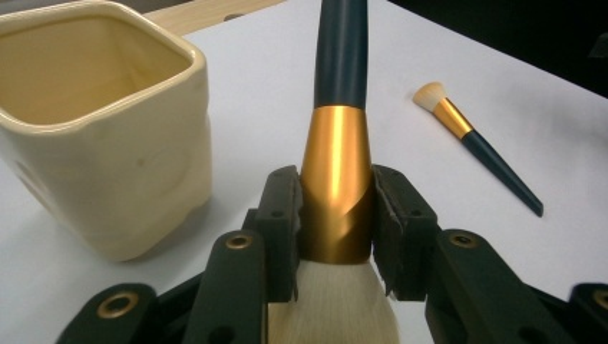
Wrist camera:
how wide the gold ferrule at <334, 237> is (centimeters)? Reply in plain English.
Probably around 2 cm.

how big is the gold ferrule at <334, 237> lengthwise
(in centimeters) Reply in plain English.
around 4 cm

Looking at this photo, what's the depth of the gold ferrule at <334, 237> (centimeters)? Reply in plain English.
It's about 8 cm away.

Along the viewing direction, how far away is the cup (centimeters)? Reply in plain English.
The cup sits about 11 cm away.

